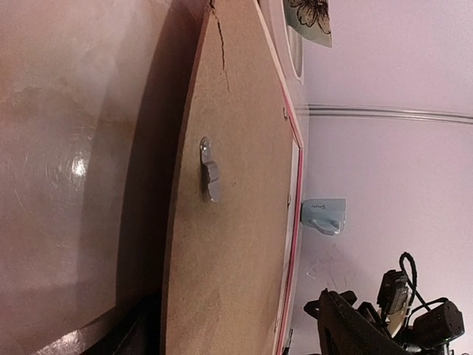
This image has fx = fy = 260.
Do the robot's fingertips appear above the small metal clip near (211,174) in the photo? nope
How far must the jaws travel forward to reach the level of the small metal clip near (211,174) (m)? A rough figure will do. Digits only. 0.04
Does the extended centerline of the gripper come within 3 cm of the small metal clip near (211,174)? nope
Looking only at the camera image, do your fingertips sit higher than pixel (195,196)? nope
